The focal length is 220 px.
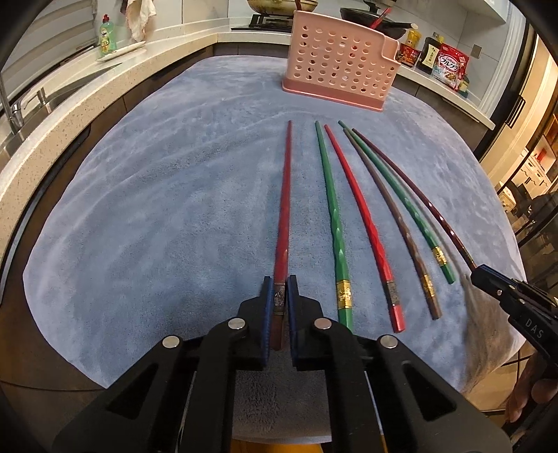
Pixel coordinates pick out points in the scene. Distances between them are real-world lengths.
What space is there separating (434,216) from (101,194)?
1.119 feet

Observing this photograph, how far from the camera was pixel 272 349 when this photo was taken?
0.112 meters

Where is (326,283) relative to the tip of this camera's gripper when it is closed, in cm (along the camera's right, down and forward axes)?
(3.2, 0.4, 0.8)

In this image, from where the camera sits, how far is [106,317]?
10.1 cm

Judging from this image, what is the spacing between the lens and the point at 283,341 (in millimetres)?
115

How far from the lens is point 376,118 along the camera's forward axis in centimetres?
29.4

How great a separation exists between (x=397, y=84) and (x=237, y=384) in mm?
951

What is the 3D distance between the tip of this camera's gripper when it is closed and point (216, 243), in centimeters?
5.1

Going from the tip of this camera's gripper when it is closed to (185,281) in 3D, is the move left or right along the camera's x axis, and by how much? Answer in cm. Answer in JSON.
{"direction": "left", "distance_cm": 6.1}

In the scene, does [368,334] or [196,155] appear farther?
[196,155]

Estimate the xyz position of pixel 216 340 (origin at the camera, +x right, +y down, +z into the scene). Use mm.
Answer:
(-23, 41, 67)

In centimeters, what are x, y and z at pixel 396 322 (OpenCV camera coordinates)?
(8.2, 6.8, 12.3)

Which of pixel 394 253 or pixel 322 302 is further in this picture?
pixel 394 253

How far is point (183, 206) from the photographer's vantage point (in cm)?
15.6

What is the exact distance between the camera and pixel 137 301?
4.46 inches

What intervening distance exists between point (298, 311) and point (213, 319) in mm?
58

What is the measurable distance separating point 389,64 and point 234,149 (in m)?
0.289

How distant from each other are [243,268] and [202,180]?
0.087 meters

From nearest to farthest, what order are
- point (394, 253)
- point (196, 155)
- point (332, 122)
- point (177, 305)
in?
point (177, 305), point (394, 253), point (196, 155), point (332, 122)

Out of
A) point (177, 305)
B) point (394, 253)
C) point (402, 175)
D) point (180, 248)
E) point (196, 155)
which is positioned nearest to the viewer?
point (177, 305)

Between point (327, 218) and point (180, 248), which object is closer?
point (180, 248)

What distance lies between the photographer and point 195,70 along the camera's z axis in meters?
0.343

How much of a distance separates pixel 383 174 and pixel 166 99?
327 mm

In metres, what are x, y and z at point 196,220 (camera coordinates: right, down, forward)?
(-0.062, -0.004, 0.151)

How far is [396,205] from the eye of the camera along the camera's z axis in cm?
18.3

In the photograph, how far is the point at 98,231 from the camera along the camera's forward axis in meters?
0.132

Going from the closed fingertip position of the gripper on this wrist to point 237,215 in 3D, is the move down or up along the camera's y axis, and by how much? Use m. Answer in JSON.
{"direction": "up", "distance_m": 0.043}
